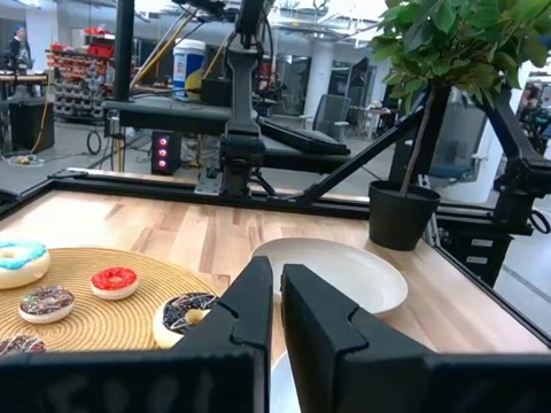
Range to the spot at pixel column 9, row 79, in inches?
approx. 146.2 in
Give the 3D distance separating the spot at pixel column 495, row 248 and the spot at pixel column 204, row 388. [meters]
approx. 1.014 m
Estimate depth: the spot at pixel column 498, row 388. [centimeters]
approx. 3.8 cm
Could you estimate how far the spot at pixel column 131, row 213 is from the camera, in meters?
approx. 0.728 m
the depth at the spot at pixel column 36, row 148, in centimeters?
approx. 399.5 cm
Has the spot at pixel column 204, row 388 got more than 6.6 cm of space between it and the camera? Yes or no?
no
